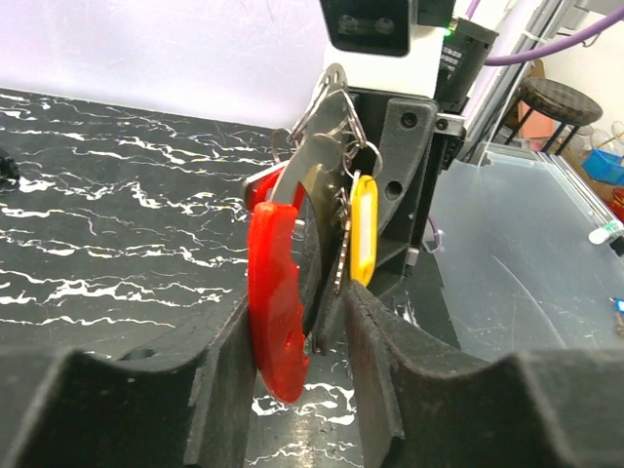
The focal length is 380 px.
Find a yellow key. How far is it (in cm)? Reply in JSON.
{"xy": [365, 195], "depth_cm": 15.9}
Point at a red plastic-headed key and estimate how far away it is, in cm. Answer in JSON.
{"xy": [276, 309], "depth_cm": 12.2}
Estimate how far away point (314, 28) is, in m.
0.638
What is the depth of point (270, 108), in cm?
73.6
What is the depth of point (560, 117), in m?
1.682
